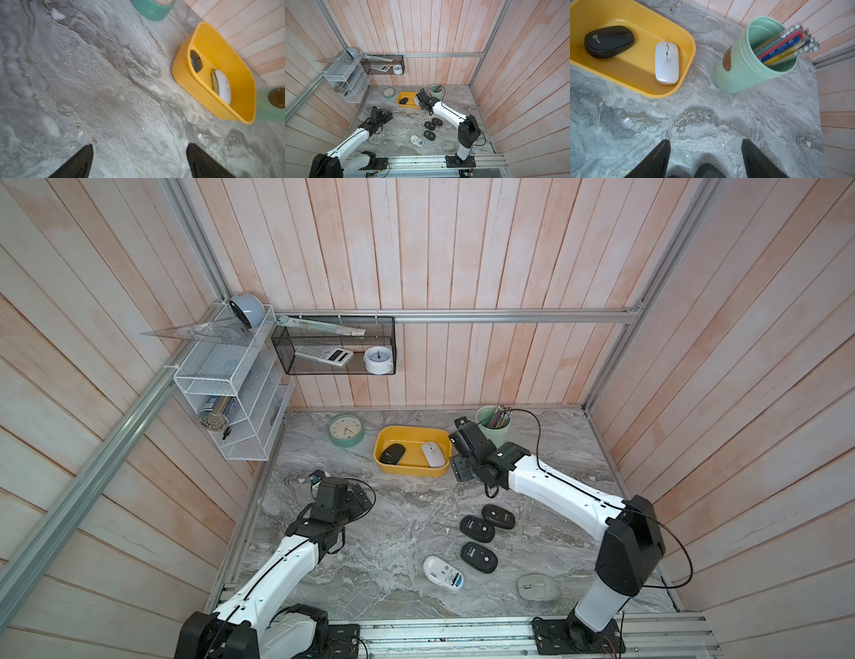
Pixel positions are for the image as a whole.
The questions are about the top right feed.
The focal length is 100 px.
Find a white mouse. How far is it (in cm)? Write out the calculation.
Pixel: (667, 63)
Edge pixels: (666, 41), (667, 85)
Apparent size = sqrt((667 - 666)^2 + (85 - 41)^2) = 44 px
Real size: about 11.0 cm
Depth = focal length * real size / apparent size = 100 * 11.0 / 44 = 25.0 cm
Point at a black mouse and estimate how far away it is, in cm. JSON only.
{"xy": [608, 41], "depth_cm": 22.0}
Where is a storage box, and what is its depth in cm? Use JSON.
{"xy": [639, 66], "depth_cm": 25.4}
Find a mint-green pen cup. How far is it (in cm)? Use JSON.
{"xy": [739, 74], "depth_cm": 21.4}
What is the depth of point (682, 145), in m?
0.243
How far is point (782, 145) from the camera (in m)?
0.318
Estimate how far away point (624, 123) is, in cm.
22.3
